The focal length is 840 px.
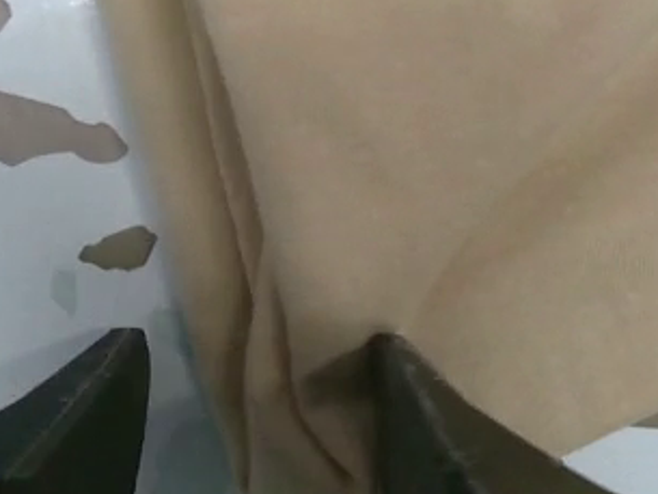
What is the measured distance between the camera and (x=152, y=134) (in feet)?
0.469

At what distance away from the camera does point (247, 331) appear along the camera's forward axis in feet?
0.491

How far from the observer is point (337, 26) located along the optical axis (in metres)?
0.137

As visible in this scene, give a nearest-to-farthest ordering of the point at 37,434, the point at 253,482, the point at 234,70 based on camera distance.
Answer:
the point at 37,434, the point at 234,70, the point at 253,482

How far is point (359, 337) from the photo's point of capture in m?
0.147

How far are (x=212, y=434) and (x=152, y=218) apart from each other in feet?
0.140

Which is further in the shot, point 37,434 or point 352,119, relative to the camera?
point 352,119

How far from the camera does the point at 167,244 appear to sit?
151mm

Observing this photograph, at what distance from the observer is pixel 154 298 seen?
0.152 metres

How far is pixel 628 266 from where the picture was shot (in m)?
0.162

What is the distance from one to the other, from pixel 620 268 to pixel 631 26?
0.045m

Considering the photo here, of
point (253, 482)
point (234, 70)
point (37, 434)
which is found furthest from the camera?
point (253, 482)

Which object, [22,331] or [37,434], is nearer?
[37,434]

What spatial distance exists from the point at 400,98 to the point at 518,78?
22mm

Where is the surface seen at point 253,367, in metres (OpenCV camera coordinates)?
(-0.013, 0.021, 0.146)

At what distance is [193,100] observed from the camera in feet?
0.462

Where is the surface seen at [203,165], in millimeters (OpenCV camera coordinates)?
(-22, -14, 143)

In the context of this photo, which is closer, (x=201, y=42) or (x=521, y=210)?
(x=201, y=42)

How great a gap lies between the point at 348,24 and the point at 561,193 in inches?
2.05

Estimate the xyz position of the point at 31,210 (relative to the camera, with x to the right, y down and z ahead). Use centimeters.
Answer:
(-5.1, -0.6, 14.4)

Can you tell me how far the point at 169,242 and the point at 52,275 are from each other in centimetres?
2.1

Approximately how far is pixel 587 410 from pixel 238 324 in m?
0.072

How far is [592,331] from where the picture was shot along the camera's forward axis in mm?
163
